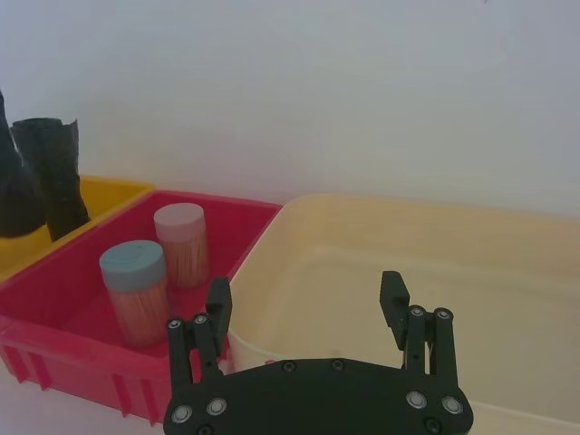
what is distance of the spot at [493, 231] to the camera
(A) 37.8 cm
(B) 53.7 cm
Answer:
A
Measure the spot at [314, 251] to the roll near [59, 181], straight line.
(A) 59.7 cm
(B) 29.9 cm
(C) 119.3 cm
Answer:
B
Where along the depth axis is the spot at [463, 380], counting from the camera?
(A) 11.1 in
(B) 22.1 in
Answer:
A
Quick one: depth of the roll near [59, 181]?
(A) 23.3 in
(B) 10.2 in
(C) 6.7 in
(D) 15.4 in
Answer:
D
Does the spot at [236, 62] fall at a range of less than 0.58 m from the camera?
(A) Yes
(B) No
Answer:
A
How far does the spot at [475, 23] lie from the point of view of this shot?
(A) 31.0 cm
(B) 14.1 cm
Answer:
A
